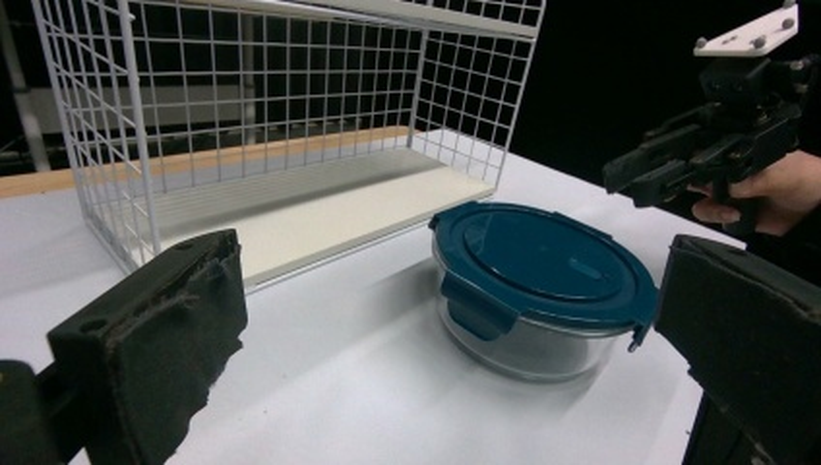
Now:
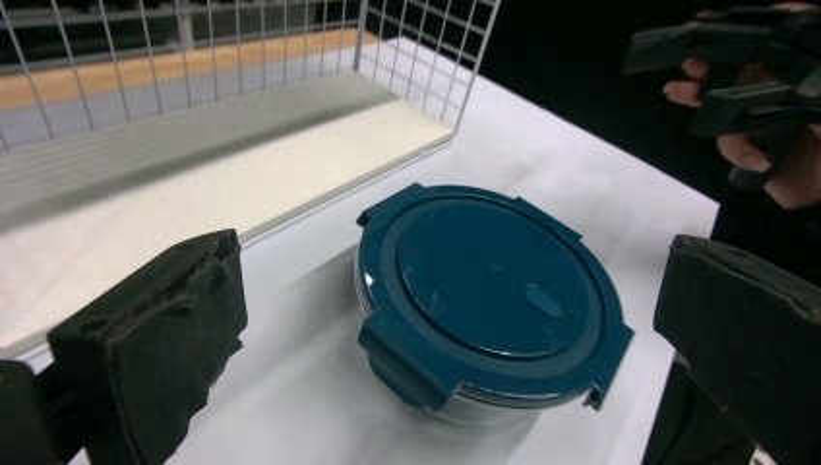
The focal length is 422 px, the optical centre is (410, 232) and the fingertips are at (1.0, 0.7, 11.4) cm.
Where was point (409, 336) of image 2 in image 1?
[481, 279]
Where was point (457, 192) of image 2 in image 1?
[506, 207]
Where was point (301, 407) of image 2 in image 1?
[389, 363]
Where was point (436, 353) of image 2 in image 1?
[504, 289]
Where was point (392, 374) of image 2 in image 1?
[468, 313]
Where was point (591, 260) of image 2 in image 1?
[620, 249]
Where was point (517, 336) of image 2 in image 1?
[567, 286]
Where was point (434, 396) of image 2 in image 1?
[504, 321]
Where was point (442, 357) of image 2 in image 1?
[509, 292]
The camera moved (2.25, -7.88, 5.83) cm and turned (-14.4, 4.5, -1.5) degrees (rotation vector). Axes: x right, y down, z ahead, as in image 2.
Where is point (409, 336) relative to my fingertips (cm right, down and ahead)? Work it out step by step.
Same point in image 1: (481, 279)
Lens distortion: small
Without the rotation = (481, 279) rotated by (14.4, -4.5, 1.5) degrees = (447, 174)
Disparity in y = 174 − 336 = -162 px
Pixels from centre = 174 − 232 = -58 px
Depth = (focal length × move down − pixels from centre × move ahead) ÷ disparity = (422 × (-7.88) − (-58) × 5.83) ÷ (-162) = (-3325.36 − (-338.14)) ÷ (-162) = -2987.22 ÷ (-162) = 18.4 cm
Right of the camera = (x − centre x) × depth ÷ focal length = (409 − 410) × 18.4 ÷ 422 = 0.0 cm
Down from the camera = (y − centre y) × depth ÷ focal length = (336 − 232) × 18.4 ÷ 422 = 4.5 cm
From the fingertips = (right, down, depth) − fingertips = (0.0, 4.5, 18.4) − (1.0, 0.7, 11.4) = (-1.0, 3.8, 7.0) cm
Between the fingers? no
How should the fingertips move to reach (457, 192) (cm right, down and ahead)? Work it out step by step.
Same point in image 1: (506, 207)
Lens distortion: small
Without the rotation = (506, 207) rotated by (14.4, -4.5, 1.5) degrees = (477, 100)
Disparity in y = 100 − 192 = -92 px
Pixels from centre = 100 − 232 = -132 px
Depth = (focal length × move down − pixels from centre × move ahead) ÷ disparity = (422 × (-7.88) − (-132) × 5.83) ÷ (-92) = (-3325.36 − (-769.56)) ÷ (-92) = -2555.8 ÷ (-92) = 27.8 cm
Right of the camera = (x − centre x) × depth ÷ focal length = (457 − 410) × 27.8 ÷ 422 = 3.1 cm
Down from the camera = (y − centre y) × depth ÷ focal length = (192 − 232) × 27.8 ÷ 422 = -2.6 cm
From the fingertips = (right, down, depth) − fingertips = (3.1, -2.6, 27.8) − (1.0, 0.7, 11.4) = (2.1, -3.3, 16.4) cm
Between the fingers? no
